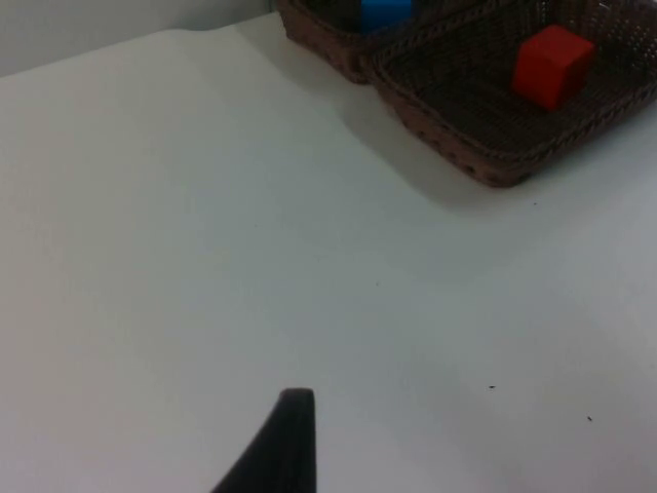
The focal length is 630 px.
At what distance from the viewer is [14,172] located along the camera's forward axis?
0.579 m

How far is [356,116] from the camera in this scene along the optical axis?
618 mm

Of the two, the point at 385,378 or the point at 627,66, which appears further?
the point at 627,66

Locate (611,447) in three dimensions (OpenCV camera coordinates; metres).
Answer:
(0.176, 0.119, 0.401)

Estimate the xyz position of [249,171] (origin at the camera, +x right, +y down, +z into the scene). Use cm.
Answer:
(-7.5, -7.9, 57.3)

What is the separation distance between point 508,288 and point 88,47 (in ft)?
1.705

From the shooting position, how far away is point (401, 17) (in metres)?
0.625

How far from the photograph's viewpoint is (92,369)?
447 mm

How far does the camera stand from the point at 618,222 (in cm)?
52.1

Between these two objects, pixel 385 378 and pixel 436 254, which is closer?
pixel 385 378

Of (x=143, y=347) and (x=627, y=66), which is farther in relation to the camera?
(x=627, y=66)

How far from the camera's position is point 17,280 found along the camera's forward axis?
0.499 metres

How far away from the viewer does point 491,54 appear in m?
0.641

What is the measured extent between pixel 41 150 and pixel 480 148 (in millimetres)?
403

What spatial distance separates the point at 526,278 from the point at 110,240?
33.6 centimetres

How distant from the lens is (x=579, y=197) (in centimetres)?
54.0

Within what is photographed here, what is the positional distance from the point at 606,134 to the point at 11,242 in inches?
20.97
